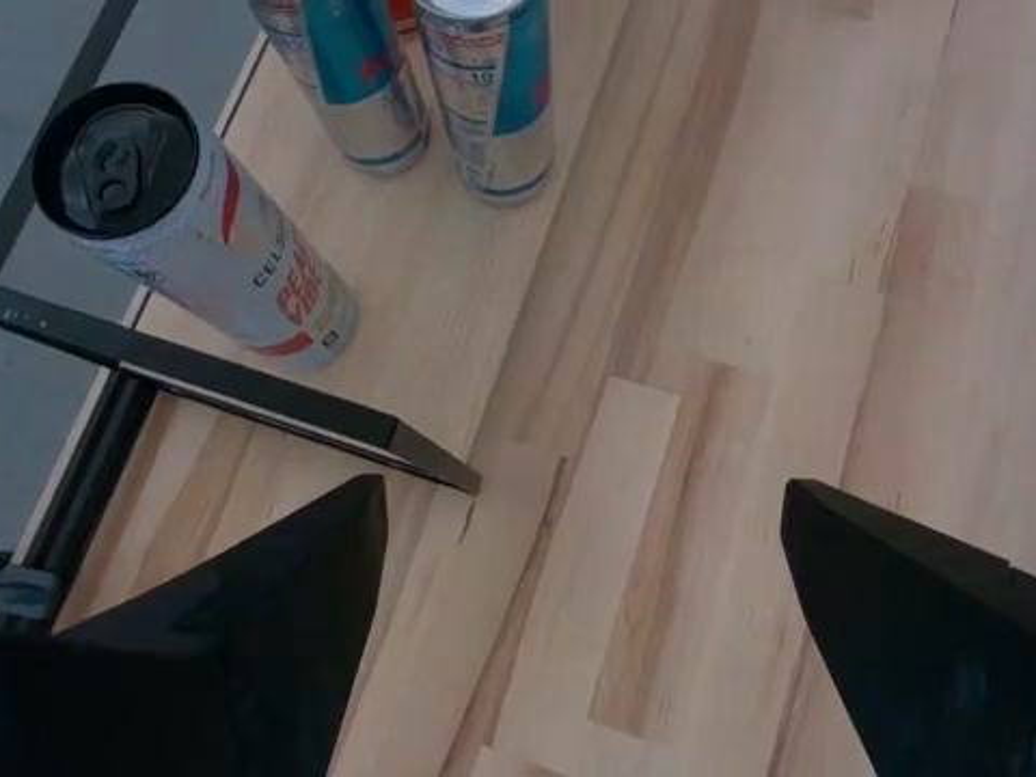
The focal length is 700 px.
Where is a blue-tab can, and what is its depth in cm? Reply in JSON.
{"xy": [331, 35], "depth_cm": 27.9}
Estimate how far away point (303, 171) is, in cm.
38.5
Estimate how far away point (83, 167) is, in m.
0.217
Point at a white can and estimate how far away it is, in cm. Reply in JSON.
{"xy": [150, 193], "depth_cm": 21.4}
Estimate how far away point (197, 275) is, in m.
0.239
